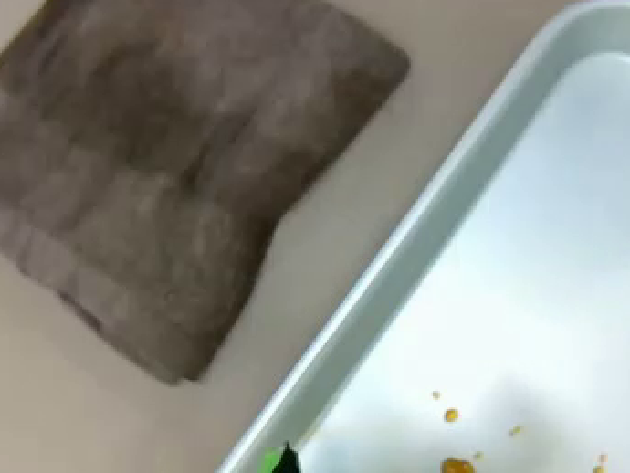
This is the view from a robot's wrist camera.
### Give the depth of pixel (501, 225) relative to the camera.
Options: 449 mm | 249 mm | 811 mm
249 mm

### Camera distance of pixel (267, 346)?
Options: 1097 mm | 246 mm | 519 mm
246 mm

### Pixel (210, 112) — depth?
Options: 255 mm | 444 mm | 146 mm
255 mm

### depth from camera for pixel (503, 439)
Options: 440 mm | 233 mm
233 mm

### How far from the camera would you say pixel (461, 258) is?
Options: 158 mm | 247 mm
247 mm

